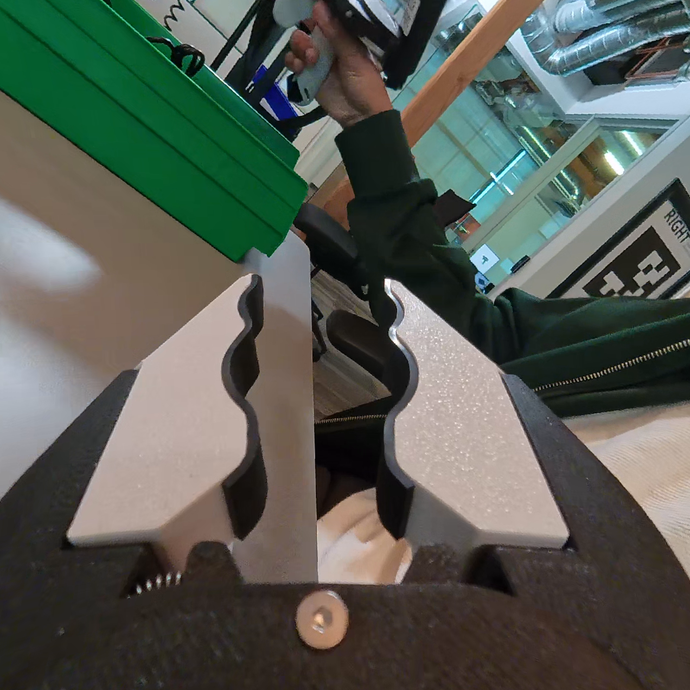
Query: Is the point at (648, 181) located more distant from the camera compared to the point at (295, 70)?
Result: Yes.
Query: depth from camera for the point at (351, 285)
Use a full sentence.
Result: In this image, the depth of the point at (351, 285) is roughly 2.137 m.
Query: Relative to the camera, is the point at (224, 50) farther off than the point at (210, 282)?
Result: Yes.
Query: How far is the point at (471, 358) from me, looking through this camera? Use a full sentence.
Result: The estimated depth of the point at (471, 358) from the camera is 0.099 m.
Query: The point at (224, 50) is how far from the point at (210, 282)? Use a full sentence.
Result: distance from the point at (210, 282) to the point at (224, 50) is roughly 3.113 m
